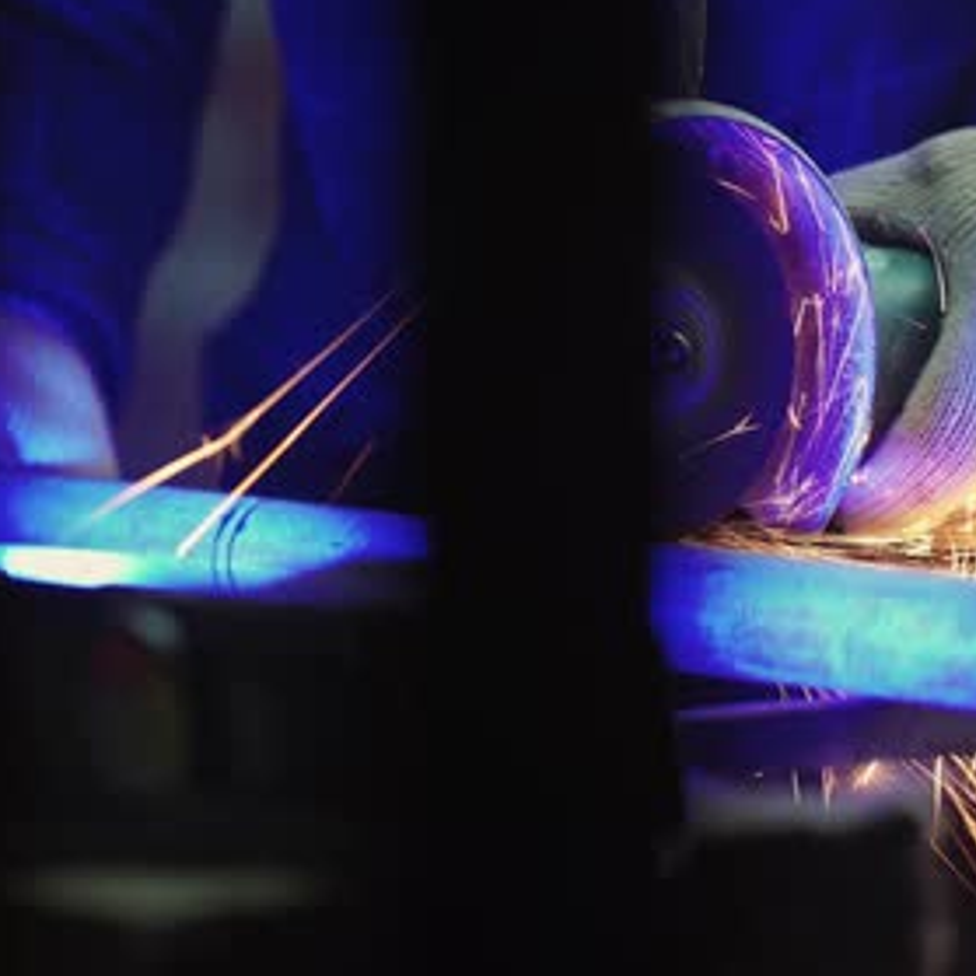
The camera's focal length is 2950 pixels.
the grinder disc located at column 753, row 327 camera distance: 84.6 cm.
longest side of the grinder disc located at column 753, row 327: 12.0 cm.
